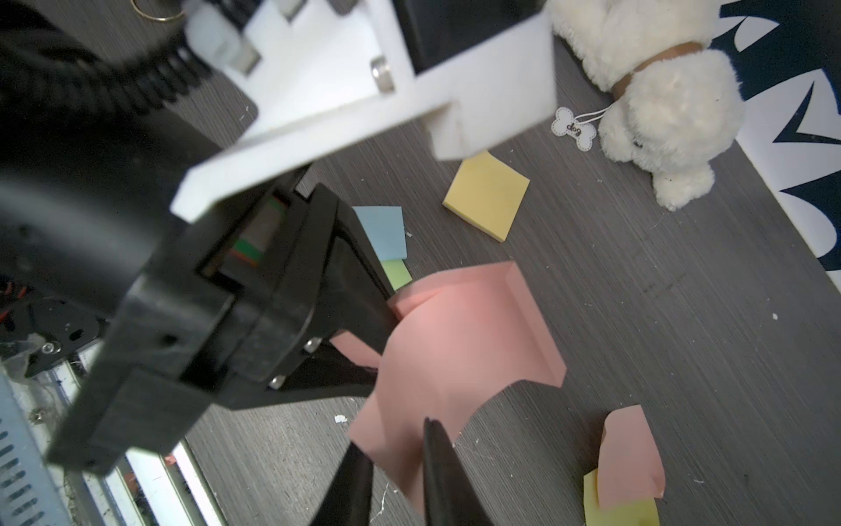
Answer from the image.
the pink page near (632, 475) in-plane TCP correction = 216 mm right / 204 mm down
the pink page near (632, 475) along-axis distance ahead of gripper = 107 mm
